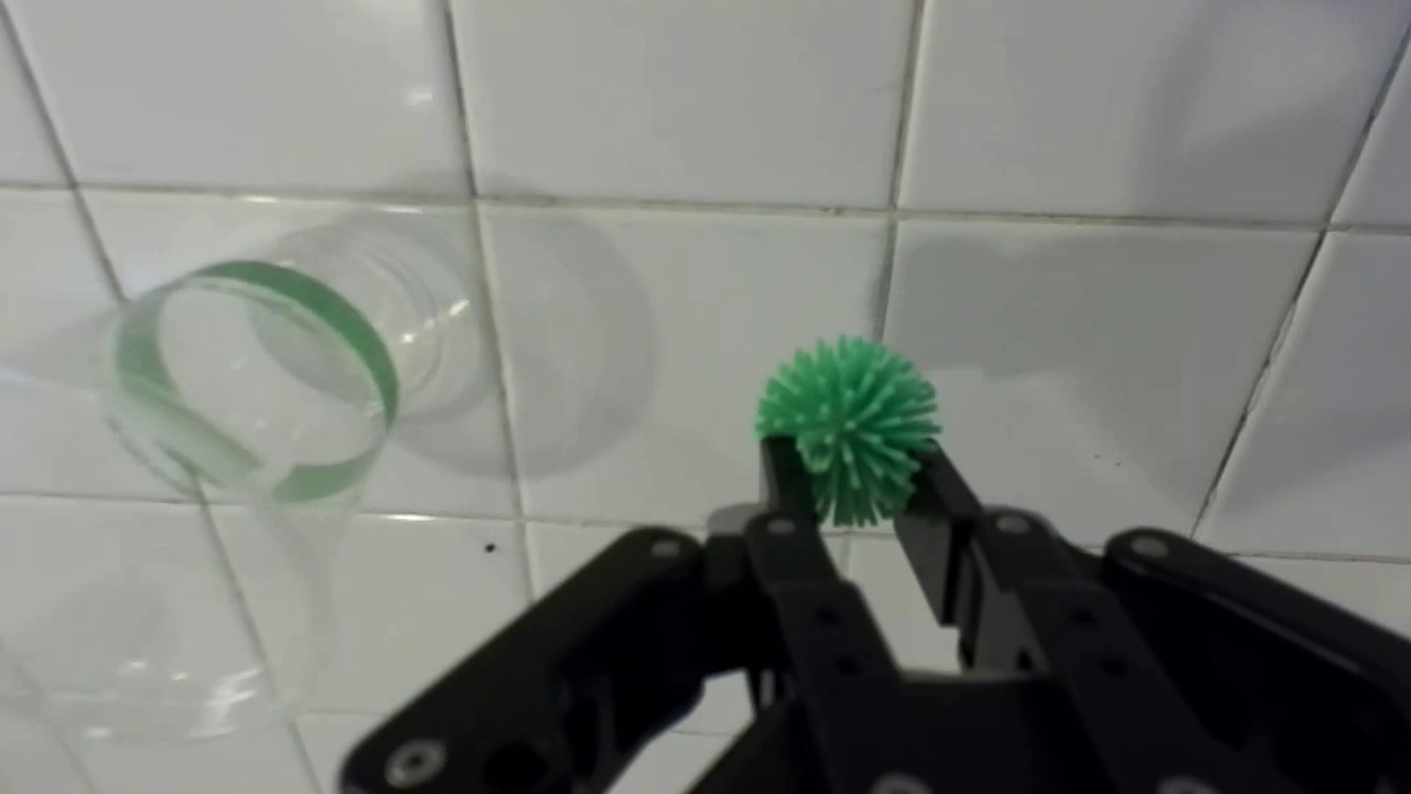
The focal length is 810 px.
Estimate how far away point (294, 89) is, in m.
0.21
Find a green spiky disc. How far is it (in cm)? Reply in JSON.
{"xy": [850, 400], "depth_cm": 16.5}
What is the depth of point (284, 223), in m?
0.23
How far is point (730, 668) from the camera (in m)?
0.12
